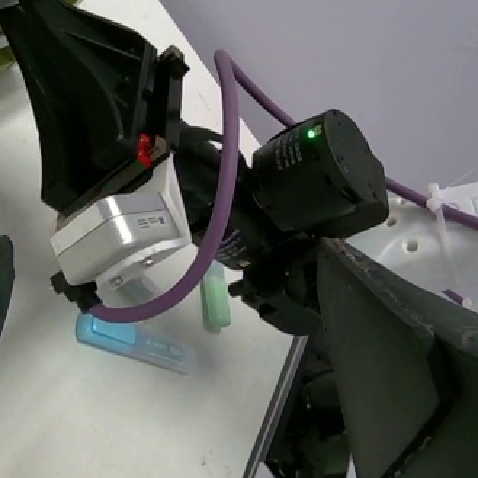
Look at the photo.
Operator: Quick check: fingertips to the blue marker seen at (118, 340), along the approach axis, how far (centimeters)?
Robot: 9.9 cm
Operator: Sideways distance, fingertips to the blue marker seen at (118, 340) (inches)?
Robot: left 1.7 in
